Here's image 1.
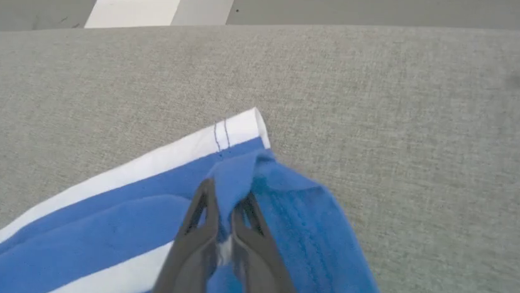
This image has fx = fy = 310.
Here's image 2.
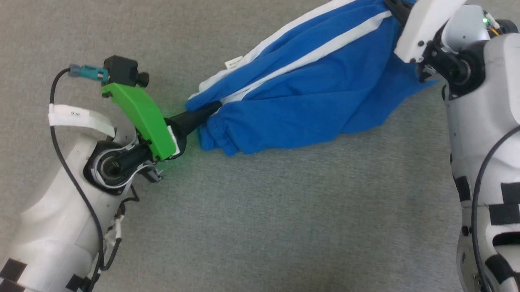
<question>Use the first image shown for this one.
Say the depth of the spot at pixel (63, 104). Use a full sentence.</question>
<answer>Seen from the camera, the spot at pixel (63, 104) lies at a depth of 20.5 cm.</answer>
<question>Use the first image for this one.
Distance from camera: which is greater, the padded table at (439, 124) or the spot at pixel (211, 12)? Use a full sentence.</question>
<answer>Comparing the padded table at (439, 124) with the spot at pixel (211, 12), the object at greater depth is the spot at pixel (211, 12).</answer>
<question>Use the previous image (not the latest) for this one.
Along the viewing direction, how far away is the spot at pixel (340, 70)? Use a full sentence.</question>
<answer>Seen from the camera, the spot at pixel (340, 70) lies at a depth of 16.4 cm.</answer>
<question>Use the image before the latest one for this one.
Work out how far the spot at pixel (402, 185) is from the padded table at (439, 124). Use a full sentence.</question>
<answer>The spot at pixel (402, 185) and the padded table at (439, 124) sit about 3.1 cm from each other.</answer>
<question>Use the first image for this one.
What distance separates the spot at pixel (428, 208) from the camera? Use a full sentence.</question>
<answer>Looking through the camera, the spot at pixel (428, 208) is about 12.4 cm away.</answer>
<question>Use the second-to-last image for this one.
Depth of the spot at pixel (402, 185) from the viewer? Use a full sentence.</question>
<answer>Looking through the camera, the spot at pixel (402, 185) is about 13.0 cm away.</answer>
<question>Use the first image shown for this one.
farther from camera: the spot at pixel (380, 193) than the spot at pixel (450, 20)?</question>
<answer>No</answer>
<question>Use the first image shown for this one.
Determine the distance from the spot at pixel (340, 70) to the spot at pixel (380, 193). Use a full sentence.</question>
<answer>A straight line from the spot at pixel (340, 70) to the spot at pixel (380, 193) would be 6.6 cm long.</answer>
